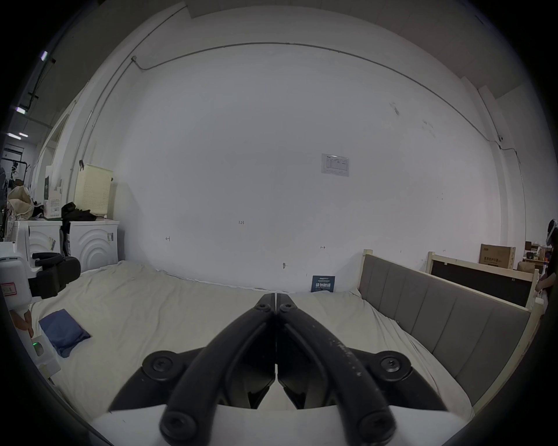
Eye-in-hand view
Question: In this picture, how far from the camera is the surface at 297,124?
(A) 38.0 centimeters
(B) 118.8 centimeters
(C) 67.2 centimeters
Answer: B

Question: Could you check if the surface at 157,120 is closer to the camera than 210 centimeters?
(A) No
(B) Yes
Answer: B

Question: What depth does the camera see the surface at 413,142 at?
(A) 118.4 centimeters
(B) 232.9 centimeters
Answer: A

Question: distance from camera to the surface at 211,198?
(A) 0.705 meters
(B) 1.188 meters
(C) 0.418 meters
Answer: B

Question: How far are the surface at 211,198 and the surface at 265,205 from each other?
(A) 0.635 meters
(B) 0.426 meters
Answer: B

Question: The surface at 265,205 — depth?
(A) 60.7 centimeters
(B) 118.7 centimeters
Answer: B

